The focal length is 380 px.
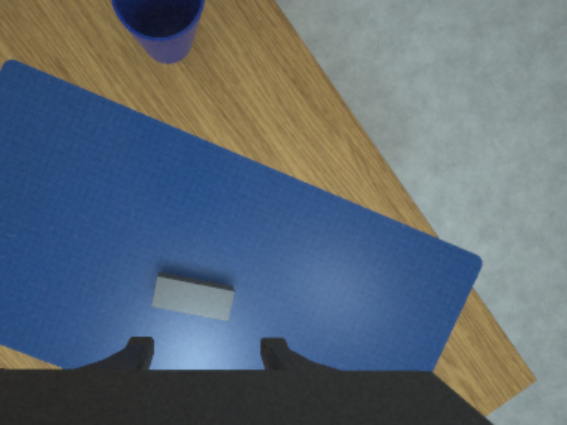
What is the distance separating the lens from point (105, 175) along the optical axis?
0.401 m

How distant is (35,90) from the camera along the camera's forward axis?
37.3 cm

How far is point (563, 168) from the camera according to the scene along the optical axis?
4.247ft

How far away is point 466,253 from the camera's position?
51.4 centimetres

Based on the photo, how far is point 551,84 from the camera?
4.133ft

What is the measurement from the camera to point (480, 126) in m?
1.223

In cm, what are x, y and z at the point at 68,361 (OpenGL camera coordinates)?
(-26.1, -18.0, -41.0)

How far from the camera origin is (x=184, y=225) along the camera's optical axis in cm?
42.8

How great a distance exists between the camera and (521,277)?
4.264ft

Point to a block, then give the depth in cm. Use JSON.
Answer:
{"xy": [193, 297], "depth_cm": 41.8}

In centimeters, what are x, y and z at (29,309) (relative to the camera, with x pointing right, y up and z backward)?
(-30.3, -11.5, -39.3)
